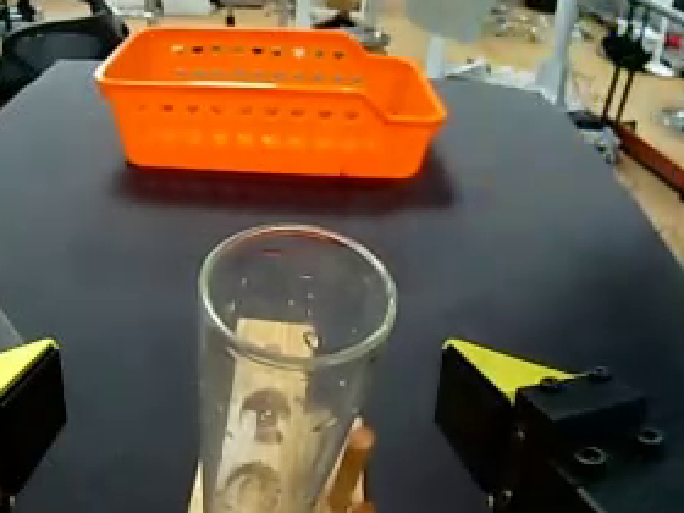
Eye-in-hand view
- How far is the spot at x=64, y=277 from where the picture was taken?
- By my estimate, the spot at x=64, y=277 is 12.5 inches from the camera.
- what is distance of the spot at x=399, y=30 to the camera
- Along the camera's viewing axis, the spot at x=399, y=30 is 130.6 inches out.
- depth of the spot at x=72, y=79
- The spot at x=72, y=79 is at a depth of 21.8 inches.
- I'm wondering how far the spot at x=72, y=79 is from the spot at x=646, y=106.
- The estimated distance from the spot at x=72, y=79 to the spot at x=646, y=106 is 133.8 inches.
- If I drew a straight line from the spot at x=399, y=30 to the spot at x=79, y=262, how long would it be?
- The estimated distance from the spot at x=79, y=262 to the spot at x=399, y=30 is 134.4 inches.
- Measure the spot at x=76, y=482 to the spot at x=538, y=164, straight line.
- The distance separating the spot at x=76, y=482 and the spot at x=538, y=164 is roughly 19.0 inches.
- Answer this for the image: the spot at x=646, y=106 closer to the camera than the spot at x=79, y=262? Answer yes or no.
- No
